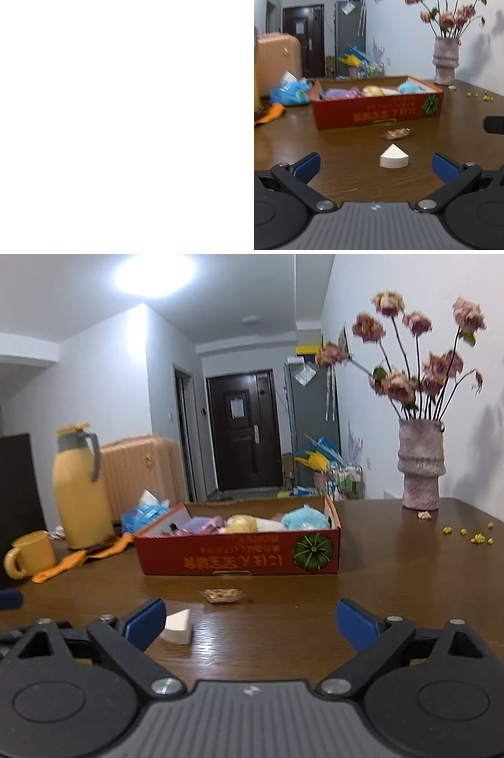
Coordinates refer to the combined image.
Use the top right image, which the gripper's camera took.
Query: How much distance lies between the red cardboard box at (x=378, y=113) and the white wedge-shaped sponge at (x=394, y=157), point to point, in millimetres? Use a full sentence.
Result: The straight-line distance between the red cardboard box at (x=378, y=113) and the white wedge-shaped sponge at (x=394, y=157) is 157mm.
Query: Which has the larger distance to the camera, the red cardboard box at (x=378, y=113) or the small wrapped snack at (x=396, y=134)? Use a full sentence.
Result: Between the small wrapped snack at (x=396, y=134) and the red cardboard box at (x=378, y=113), the one that lies farther from the camera is the red cardboard box.
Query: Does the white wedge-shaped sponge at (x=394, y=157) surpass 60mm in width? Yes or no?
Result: no
